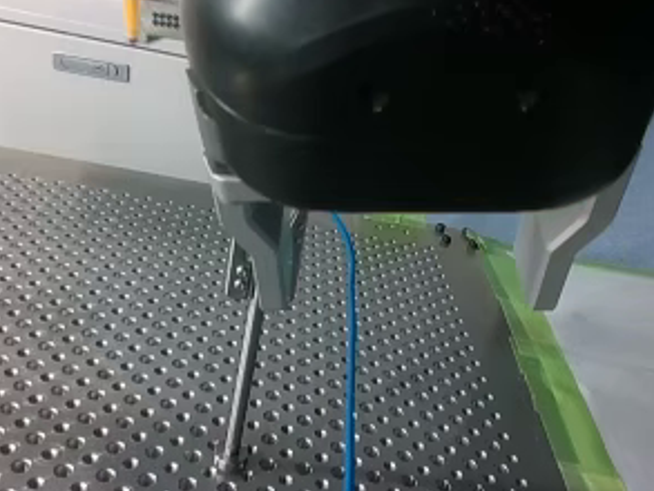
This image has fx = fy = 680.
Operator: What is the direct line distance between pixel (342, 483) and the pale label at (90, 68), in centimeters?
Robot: 92.8 cm
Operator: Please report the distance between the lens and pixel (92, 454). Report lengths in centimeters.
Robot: 35.1 cm
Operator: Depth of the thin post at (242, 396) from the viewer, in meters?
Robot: 0.344 m
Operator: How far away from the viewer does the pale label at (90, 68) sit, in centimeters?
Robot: 110.5 cm
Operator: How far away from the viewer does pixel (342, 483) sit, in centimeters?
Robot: 36.4 cm
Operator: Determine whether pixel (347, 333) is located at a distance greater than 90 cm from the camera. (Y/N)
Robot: N
